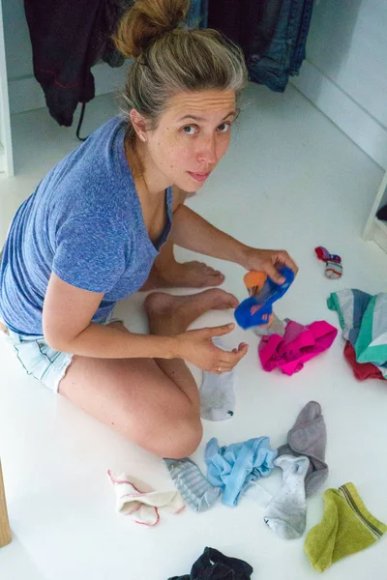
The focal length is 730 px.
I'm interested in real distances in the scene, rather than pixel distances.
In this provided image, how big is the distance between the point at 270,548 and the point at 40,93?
5.22 feet

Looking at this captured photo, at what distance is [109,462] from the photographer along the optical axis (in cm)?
150

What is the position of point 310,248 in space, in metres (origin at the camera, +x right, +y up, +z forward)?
(0.33, 0.12, 2.05)

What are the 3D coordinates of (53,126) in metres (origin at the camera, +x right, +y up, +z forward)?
(-0.44, 0.52, 2.31)

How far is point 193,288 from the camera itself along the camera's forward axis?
6.17 ft

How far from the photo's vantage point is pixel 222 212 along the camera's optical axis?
2131 mm

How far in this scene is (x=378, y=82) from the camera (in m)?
2.29

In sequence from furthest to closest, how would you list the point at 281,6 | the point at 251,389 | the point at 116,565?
the point at 281,6 > the point at 251,389 > the point at 116,565

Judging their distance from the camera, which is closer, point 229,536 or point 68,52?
point 229,536

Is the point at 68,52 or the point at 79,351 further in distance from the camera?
the point at 68,52

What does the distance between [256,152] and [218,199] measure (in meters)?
0.29

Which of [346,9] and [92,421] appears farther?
[346,9]

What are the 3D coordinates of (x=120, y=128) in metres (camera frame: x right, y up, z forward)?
(-0.14, 0.30, 1.34)

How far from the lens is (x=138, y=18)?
1.20 meters

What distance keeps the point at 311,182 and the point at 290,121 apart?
325mm

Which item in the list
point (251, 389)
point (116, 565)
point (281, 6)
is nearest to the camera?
point (116, 565)

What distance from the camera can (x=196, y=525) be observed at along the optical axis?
1.42 m

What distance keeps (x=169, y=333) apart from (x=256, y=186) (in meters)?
0.72

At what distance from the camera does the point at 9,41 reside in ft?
7.11

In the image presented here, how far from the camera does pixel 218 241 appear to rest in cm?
169

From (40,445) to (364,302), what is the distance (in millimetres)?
895

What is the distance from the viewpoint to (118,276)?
1316mm

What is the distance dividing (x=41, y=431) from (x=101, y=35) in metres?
1.04
